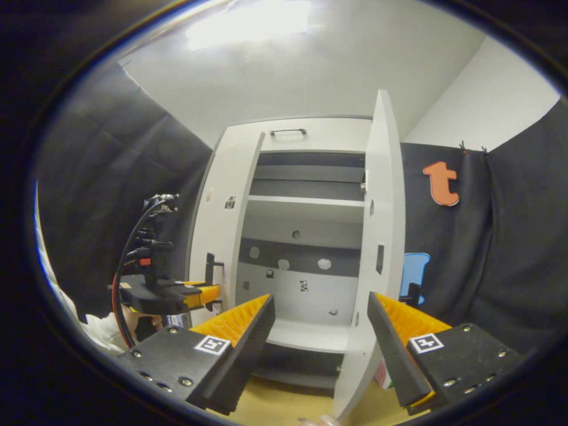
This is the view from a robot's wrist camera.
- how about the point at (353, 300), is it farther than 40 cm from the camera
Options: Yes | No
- Yes
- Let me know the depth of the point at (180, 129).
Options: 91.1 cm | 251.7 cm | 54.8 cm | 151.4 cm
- 91.1 cm
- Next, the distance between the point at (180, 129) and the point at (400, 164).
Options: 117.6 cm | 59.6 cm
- 117.6 cm
